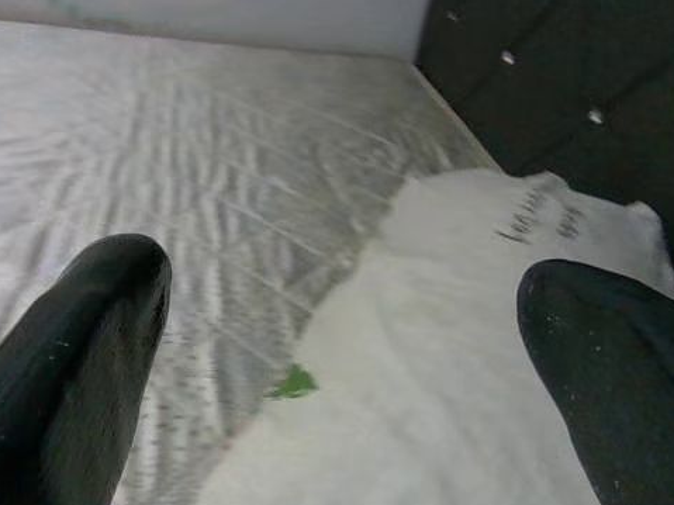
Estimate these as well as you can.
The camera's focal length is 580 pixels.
1. Could you estimate how far the surface at (x=469, y=110) is from the camera (meters)? Return JSON.
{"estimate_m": 1.114}
2. Find the small green scrap. Give the pixel, then the depth in meters. Return JSON.
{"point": [296, 384], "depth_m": 0.423}
3. Quick sanity check: the surface at (x=377, y=404) more than 0.81 meters out from the camera? Return JSON.
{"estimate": false}
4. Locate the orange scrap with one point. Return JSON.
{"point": null}
